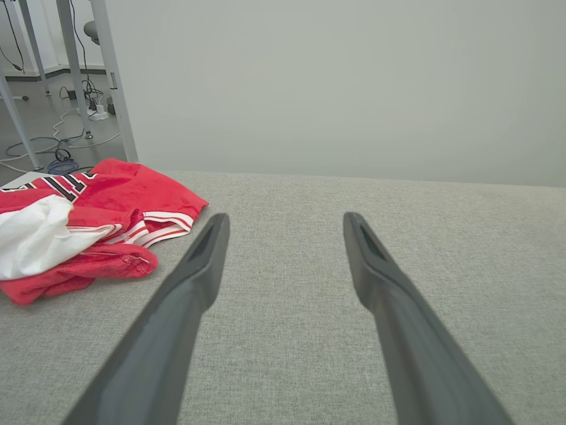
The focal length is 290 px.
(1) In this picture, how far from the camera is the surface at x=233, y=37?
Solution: 54.6 centimeters
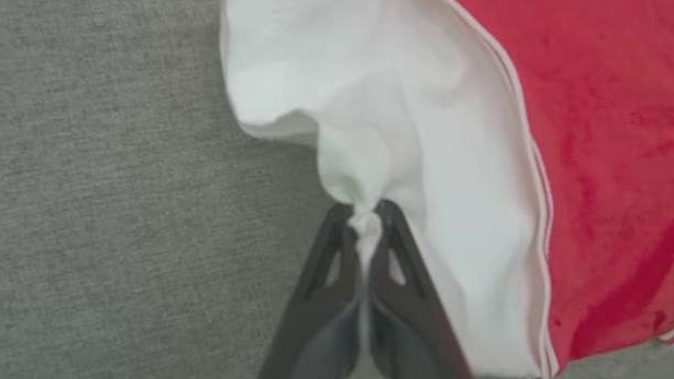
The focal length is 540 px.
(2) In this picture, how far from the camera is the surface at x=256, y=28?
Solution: 14.7 centimeters
